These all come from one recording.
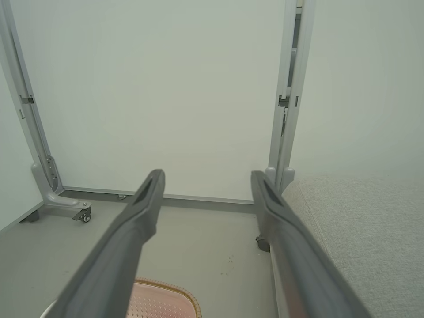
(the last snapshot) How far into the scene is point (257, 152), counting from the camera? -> about 32.5 inches
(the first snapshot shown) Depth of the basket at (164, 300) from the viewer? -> about 18.9 inches
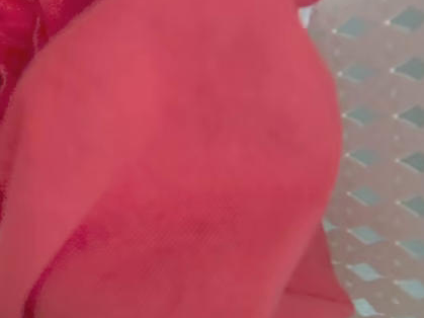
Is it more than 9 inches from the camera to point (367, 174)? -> no
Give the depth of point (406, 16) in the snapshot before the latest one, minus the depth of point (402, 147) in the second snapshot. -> 18.1 inches
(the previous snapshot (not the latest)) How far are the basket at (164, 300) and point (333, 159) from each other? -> about 27.8 inches
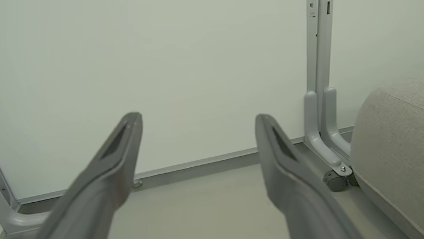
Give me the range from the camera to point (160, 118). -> about 32.7 inches
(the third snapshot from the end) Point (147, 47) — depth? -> about 28.3 inches
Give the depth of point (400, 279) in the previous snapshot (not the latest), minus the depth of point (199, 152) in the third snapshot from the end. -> -27.1 inches
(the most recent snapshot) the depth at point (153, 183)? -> about 37.8 inches
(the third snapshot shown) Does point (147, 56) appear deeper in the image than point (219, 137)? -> no
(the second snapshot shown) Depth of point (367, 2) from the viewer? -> about 5.7 inches
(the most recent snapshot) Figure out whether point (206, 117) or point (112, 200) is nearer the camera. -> point (112, 200)
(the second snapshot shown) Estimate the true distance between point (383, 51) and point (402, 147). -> about 1.0 inches
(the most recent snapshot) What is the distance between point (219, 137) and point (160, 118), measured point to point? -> about 7.8 inches
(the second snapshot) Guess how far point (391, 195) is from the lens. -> about 6.2 inches
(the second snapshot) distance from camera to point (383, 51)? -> about 5.8 inches
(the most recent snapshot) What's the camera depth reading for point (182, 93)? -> about 32.1 inches
